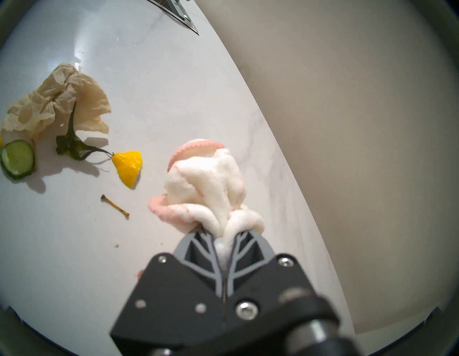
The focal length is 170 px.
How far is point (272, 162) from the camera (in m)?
0.538
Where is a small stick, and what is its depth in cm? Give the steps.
Position in the image: (114, 205)
Opposite edges: (101, 196), (129, 217)
Size in pixels = √((129 - 101)² + (217 - 196)²) = 35 px
Actual size ≈ 2.8 cm
Distance from the camera = focal length · actual size / size in pixels = 170 · 2.8 / 35 = 13.6 cm
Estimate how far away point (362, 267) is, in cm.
72.5
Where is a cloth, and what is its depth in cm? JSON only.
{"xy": [206, 189], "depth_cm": 9.7}
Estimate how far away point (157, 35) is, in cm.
32.9
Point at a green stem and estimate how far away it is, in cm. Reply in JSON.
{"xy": [72, 147], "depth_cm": 12.1}
